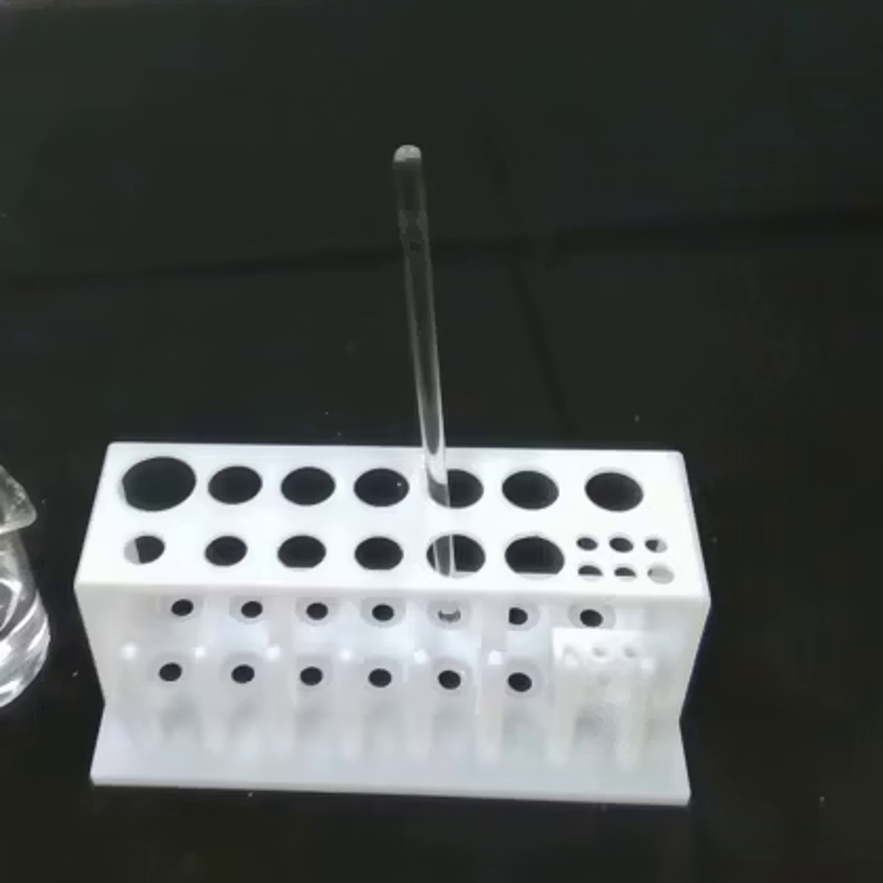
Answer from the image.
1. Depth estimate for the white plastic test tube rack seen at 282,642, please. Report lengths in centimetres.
about 47.7 cm
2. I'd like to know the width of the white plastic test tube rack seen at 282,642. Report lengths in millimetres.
about 132 mm
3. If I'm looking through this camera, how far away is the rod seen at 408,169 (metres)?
about 0.375 m
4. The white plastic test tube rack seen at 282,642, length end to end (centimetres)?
about 22.5 cm
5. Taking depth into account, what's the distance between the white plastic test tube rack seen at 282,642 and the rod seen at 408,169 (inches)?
about 7.6 in
